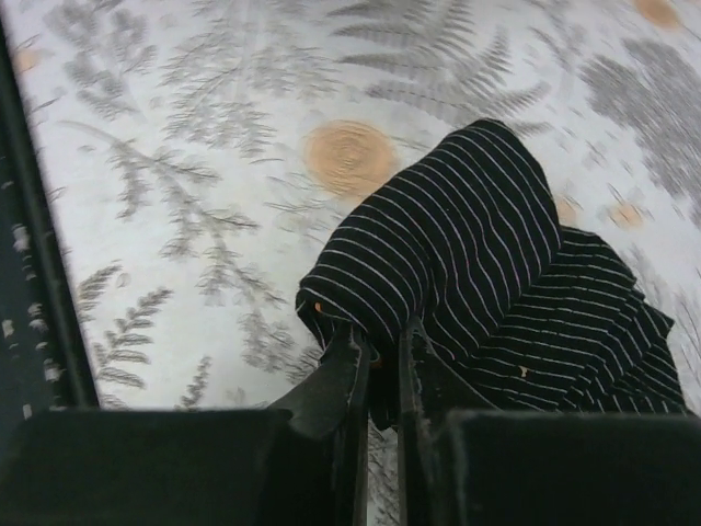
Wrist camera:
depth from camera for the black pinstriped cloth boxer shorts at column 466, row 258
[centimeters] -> Roughly 15.3 cm.
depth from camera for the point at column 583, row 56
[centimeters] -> Roughly 25.7 cm.
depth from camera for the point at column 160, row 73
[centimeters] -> Roughly 21.0 cm.
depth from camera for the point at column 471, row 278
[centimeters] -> Roughly 15.5 cm.
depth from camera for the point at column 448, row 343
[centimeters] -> Roughly 15.4 cm.
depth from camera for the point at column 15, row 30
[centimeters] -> Roughly 20.8 cm.
